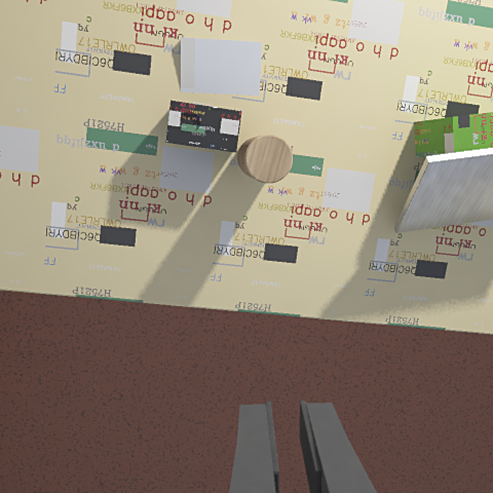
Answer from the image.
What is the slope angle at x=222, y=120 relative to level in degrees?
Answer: 0
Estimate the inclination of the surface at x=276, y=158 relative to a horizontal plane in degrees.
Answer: 0
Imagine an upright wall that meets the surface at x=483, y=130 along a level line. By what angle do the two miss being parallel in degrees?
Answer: 90
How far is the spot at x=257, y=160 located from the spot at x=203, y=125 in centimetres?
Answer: 7
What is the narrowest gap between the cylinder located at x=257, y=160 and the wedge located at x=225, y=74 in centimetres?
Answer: 4
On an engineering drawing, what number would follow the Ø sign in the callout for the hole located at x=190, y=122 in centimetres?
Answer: 2
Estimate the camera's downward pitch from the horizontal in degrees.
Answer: 78
